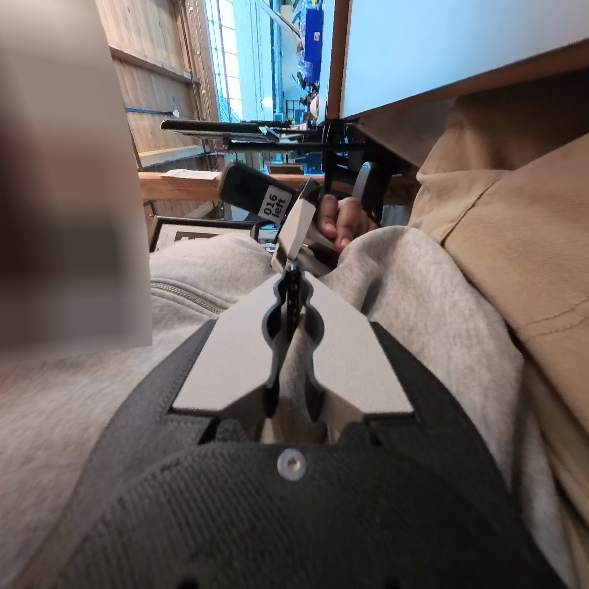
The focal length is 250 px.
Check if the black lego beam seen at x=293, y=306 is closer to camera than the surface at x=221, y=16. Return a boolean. True
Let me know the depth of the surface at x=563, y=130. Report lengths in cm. 13.2 centimeters
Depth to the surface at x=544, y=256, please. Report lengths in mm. 109 millimeters
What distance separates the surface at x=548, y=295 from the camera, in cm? 10.2 centimeters
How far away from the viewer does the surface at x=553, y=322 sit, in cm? 9.8 centimeters
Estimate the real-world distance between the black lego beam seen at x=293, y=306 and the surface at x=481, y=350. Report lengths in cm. 9.0 centimeters
